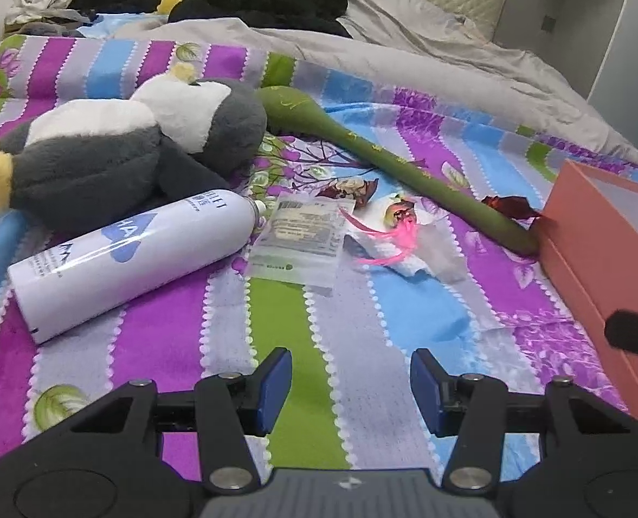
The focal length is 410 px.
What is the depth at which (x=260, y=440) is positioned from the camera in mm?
218

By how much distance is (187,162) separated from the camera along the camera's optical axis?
35.7 centimetres

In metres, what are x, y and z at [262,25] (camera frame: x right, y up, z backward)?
(-0.138, 0.535, -0.817)

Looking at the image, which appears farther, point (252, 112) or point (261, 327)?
point (252, 112)

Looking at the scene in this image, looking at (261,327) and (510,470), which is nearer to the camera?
(510,470)

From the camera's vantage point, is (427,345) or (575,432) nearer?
(575,432)

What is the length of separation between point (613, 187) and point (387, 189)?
0.957ft

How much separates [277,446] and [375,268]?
0.614ft

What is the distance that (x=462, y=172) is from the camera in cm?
54.0

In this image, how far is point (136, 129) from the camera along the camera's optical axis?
12.60 inches

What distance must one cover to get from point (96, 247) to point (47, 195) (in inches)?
2.41

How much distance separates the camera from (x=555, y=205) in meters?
0.399

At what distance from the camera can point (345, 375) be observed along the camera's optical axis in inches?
10.45

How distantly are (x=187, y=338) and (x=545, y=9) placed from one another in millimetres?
2385

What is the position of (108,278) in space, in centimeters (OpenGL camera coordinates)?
(-14.6, -1.3, -25.4)

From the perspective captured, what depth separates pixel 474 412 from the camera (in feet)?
0.264

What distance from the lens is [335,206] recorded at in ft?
1.259

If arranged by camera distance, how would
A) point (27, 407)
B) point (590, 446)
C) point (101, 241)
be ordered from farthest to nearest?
point (101, 241) → point (27, 407) → point (590, 446)

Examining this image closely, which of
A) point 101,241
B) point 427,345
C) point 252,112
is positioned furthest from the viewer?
point 252,112

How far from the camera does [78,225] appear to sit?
0.940 feet

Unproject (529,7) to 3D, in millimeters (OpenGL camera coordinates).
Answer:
(1093, 1362, -1649)

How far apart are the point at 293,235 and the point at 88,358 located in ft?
0.656

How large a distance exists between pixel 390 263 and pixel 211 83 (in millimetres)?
259
